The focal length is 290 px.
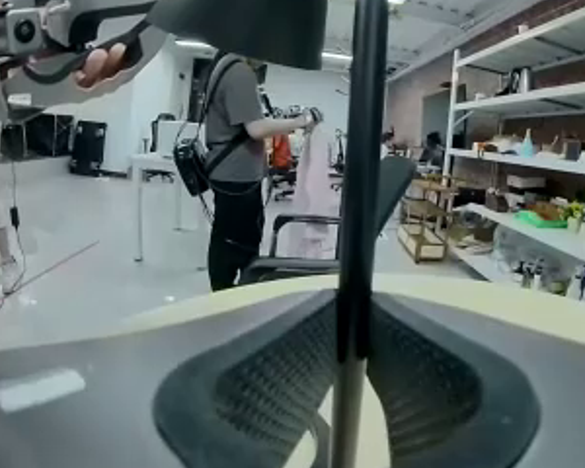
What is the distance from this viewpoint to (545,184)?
5.879 feet

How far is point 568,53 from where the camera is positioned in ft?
4.134

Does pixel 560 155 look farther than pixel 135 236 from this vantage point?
No

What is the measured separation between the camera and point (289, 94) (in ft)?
13.609

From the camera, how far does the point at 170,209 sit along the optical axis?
3602 mm

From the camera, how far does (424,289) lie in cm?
56.7

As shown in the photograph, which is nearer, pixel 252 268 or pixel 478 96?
pixel 252 268

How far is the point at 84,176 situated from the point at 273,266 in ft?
17.836

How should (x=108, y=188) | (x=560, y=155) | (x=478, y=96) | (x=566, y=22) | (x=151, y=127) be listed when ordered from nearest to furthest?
(x=566, y=22) → (x=560, y=155) → (x=478, y=96) → (x=108, y=188) → (x=151, y=127)

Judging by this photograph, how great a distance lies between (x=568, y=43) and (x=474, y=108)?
0.904m

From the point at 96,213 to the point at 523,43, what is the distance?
440.9 cm

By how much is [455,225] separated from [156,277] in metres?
2.532

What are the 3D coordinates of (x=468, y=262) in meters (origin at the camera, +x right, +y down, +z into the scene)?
(1.364, 0.284, 2.098)

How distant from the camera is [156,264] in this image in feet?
7.641

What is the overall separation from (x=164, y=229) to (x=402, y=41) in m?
4.389

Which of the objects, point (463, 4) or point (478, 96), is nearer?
point (478, 96)

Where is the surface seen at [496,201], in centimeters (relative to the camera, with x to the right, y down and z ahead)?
(143.2, -16.4, 177.3)

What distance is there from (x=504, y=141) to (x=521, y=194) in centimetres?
46.1

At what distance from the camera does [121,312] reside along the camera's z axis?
1758mm

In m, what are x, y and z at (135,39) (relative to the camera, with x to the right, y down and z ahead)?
(-0.132, -0.141, 0.191)

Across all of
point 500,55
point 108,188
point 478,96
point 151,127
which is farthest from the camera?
point 151,127

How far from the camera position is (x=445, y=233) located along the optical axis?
260.4cm

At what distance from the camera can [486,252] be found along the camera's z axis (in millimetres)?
2160
